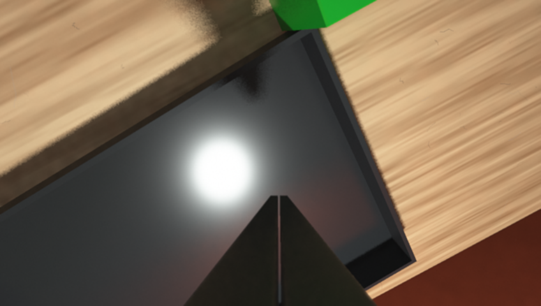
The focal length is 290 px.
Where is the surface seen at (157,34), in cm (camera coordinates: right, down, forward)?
(-6.0, -6.3, 15.1)

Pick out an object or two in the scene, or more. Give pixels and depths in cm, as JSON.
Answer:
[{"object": "tray", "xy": [205, 189], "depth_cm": 18.7}]

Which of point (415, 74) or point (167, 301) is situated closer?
point (415, 74)

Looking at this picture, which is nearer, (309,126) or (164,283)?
(309,126)

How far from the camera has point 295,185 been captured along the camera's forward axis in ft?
0.653

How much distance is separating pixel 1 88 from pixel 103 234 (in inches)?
3.88

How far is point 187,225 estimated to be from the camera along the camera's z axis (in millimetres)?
194

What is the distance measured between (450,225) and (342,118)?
16.0cm

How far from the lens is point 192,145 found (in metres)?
0.174

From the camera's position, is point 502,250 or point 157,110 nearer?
point 157,110

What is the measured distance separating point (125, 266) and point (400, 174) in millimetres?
210

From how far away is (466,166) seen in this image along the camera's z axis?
0.748ft

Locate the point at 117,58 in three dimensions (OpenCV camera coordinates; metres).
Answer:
(-0.081, -0.050, 0.152)

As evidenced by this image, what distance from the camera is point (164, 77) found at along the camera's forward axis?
16.0 cm

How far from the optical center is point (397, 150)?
20.9 cm

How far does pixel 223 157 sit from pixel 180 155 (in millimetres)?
26

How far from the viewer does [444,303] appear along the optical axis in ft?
1.401

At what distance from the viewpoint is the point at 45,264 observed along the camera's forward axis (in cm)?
18.4
